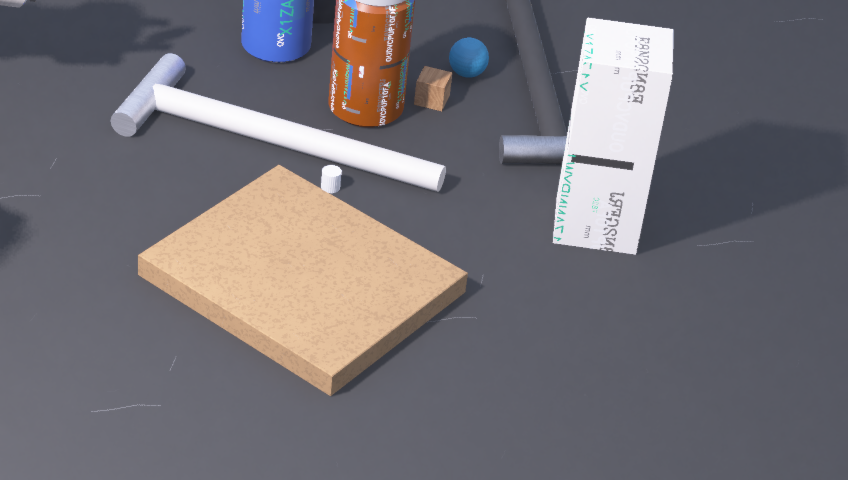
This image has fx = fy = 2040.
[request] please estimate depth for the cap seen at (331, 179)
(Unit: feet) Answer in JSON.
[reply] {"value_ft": 6.1}
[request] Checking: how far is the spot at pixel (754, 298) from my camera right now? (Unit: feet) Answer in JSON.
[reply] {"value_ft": 6.0}
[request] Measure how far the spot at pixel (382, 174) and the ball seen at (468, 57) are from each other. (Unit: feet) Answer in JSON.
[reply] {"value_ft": 0.6}
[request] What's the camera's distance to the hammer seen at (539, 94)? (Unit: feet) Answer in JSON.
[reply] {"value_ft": 6.6}
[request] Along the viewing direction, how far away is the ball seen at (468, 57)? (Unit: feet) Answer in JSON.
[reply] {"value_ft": 6.6}
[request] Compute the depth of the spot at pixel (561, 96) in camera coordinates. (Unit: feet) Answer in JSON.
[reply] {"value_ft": 6.7}
